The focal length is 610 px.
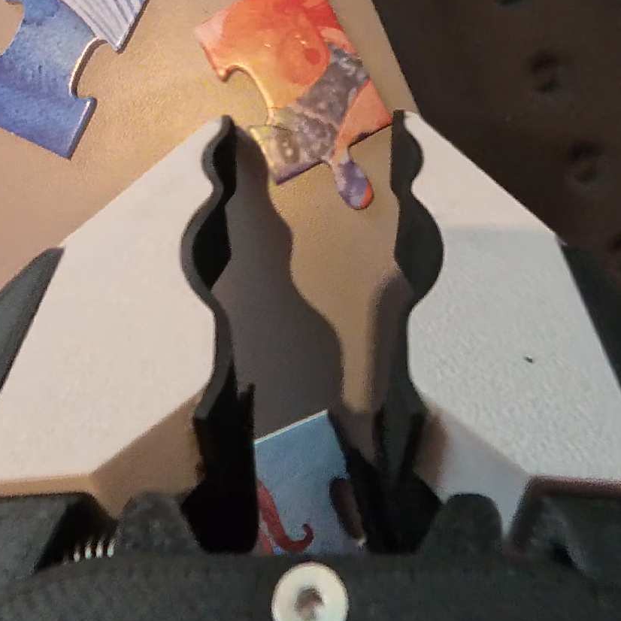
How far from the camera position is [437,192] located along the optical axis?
0.102m

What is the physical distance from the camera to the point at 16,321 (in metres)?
0.083

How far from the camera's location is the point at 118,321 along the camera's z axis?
83mm

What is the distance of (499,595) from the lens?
56 mm

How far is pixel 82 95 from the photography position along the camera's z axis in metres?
0.147

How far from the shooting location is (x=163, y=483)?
0.245 ft

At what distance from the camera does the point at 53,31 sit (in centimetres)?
14.5

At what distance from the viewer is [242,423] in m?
0.158
